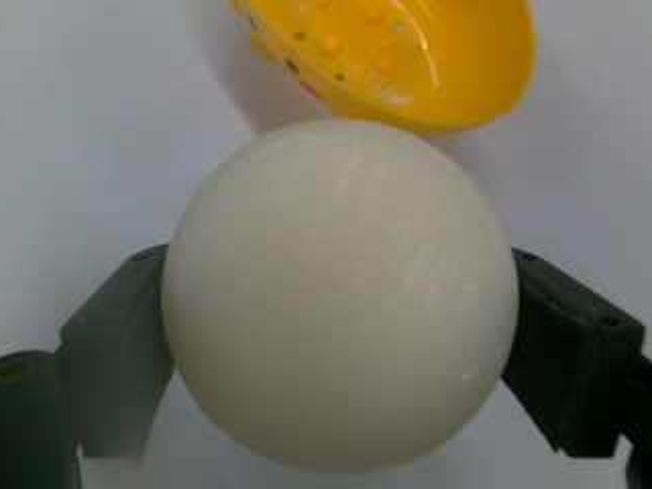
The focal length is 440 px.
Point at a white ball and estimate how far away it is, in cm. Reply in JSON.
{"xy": [341, 280], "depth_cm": 6.4}
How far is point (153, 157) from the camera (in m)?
0.188
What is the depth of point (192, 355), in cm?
7.3
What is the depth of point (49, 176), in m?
0.188
